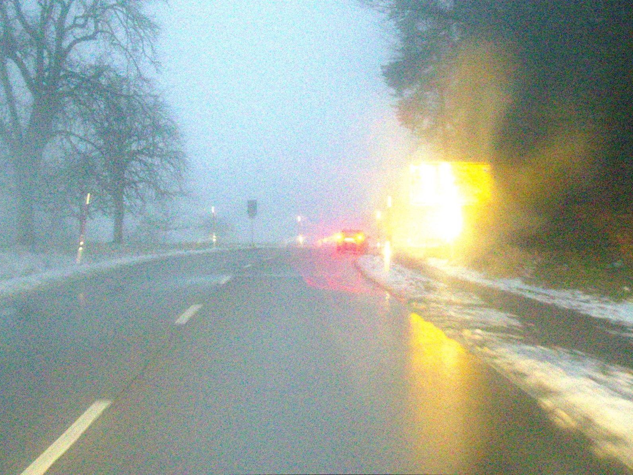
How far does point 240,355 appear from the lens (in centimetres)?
1466

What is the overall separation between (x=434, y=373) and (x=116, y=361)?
4092 centimetres

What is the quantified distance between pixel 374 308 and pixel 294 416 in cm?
4474

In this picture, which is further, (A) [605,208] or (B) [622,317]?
(A) [605,208]

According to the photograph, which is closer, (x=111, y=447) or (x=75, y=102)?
(x=111, y=447)

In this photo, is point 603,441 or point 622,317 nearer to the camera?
point 603,441

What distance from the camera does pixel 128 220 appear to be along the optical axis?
127ft

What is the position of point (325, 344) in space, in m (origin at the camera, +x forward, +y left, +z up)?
(16.40, -0.11, -1.28)

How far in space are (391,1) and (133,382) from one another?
3490cm

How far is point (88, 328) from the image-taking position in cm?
1816

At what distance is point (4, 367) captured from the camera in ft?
45.2

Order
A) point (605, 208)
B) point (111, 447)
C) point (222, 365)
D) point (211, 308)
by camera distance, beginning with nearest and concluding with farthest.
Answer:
point (111, 447) → point (222, 365) → point (211, 308) → point (605, 208)

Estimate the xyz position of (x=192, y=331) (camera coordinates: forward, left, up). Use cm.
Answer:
(1763, 161, -121)

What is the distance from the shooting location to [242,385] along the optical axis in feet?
40.2

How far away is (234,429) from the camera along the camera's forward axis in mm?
9632

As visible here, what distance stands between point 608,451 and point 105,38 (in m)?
49.9

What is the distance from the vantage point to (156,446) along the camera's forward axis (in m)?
9.11

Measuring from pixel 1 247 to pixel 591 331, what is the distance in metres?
25.6

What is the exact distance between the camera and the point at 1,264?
123ft

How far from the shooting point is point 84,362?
1420cm

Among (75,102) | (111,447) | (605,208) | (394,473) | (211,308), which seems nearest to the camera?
(394,473)

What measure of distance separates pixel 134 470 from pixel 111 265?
30.7 m

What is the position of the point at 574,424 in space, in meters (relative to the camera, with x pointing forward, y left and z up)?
(9.99, -1.90, -1.37)
